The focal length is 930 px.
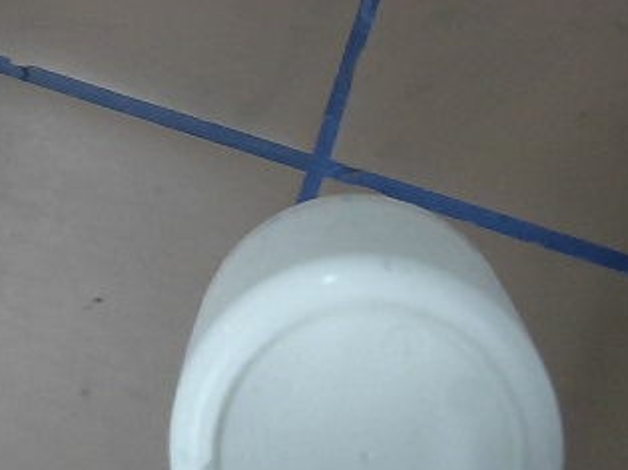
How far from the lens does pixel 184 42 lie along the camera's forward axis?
0.518m

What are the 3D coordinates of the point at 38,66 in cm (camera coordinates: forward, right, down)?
(53.1, -15.9, -9.8)

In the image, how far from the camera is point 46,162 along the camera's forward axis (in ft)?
1.740

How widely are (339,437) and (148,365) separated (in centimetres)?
39.4

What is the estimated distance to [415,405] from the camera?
139mm

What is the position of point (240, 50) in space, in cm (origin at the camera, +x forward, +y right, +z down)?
(51.3, -4.1, -10.3)

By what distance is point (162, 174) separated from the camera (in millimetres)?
520

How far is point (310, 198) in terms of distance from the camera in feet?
1.661

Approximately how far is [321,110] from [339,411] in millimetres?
378

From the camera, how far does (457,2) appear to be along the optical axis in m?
0.495

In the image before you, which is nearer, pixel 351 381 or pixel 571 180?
pixel 351 381

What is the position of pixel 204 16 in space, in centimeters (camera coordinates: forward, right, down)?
(51.7, -6.2, -12.3)

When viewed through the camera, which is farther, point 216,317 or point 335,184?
point 335,184

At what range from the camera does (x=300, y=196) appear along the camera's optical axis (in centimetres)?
50.7

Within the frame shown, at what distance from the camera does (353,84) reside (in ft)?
1.651

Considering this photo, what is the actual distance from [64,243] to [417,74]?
221 mm

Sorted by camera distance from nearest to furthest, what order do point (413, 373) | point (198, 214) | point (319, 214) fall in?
point (413, 373), point (319, 214), point (198, 214)

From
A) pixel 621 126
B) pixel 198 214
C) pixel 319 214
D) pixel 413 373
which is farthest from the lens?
pixel 198 214

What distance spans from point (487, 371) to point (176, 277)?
39.3 centimetres

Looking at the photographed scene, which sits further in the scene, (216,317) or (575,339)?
(575,339)

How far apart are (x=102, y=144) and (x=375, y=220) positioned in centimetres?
39.4

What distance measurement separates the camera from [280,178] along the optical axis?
0.509 metres

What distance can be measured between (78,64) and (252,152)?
0.377 ft
